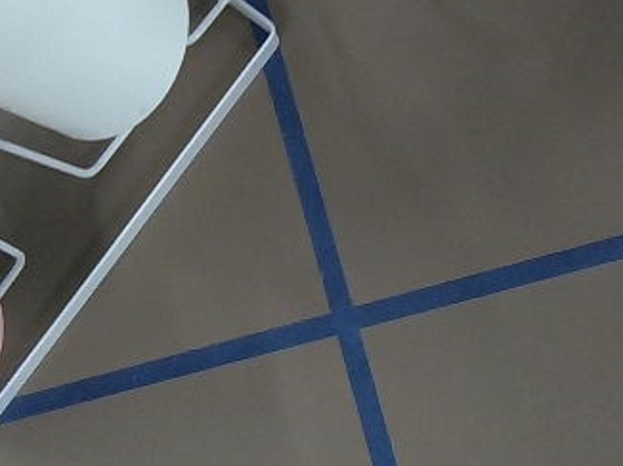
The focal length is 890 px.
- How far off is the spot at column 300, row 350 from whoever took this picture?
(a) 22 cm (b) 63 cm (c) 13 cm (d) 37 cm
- (d) 37 cm
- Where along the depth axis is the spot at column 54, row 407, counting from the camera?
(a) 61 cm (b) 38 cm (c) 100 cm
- (b) 38 cm
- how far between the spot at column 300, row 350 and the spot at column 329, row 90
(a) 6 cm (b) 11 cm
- (b) 11 cm
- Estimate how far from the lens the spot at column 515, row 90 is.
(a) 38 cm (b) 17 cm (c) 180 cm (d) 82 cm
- (a) 38 cm
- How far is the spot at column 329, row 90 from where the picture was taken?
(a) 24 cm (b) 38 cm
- (b) 38 cm
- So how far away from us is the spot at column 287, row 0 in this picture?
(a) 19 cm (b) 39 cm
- (b) 39 cm
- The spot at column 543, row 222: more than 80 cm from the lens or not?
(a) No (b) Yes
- (a) No
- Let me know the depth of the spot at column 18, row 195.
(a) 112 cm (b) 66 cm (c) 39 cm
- (c) 39 cm
